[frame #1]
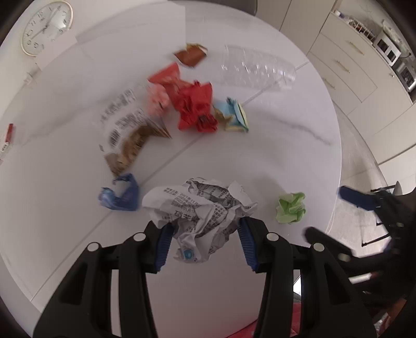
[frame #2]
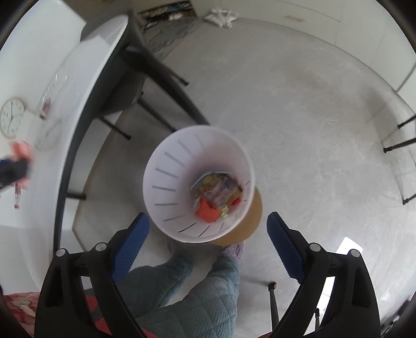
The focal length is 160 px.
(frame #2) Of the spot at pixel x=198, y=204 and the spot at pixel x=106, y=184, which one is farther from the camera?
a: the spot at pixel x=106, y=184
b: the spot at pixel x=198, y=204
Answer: a: the spot at pixel x=106, y=184
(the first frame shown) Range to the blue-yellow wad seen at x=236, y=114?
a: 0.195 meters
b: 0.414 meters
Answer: a: 0.195 meters
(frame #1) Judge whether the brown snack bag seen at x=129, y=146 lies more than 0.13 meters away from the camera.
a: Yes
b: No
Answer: a: Yes
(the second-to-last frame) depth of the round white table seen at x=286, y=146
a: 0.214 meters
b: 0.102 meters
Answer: a: 0.214 meters
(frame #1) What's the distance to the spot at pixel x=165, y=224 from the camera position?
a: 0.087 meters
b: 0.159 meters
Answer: a: 0.087 meters
